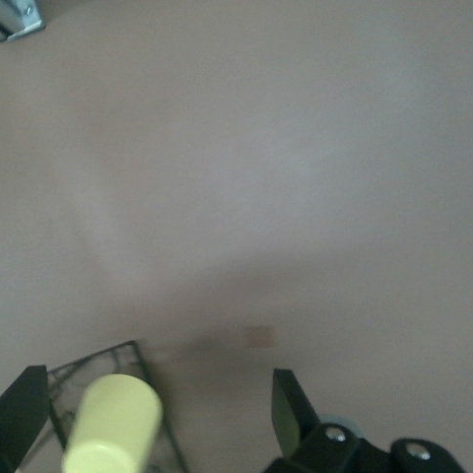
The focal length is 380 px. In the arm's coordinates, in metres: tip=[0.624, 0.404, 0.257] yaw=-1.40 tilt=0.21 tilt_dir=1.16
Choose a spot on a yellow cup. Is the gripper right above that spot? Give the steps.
Yellow cup: at (119, 414)
Spot straight below the gripper: (218, 290)
Offset right in the image ~ -0.056 m
Offset up in the image ~ -0.065 m
Image right, in the arm's axes = (cos(yaw), sin(yaw)) = (cos(-1.40), sin(-1.40)) = (0.170, -0.985)
Image up, in the arm's axes = (-sin(yaw), cos(yaw)) = (0.985, 0.170)
Move = offset right * image right + offset up * image up = -0.056 * (0.170, -0.985) + (-0.065) * (0.985, 0.170) = (-0.074, 0.044) m
New position = tip + move = (0.624, 0.404) + (-0.074, 0.044) = (0.550, 0.448) m
Length of the move = sqrt((-0.074)**2 + 0.044**2) = 0.086 m
Lined up (within 0.02 m)? 0.086 >= 0.02, so no
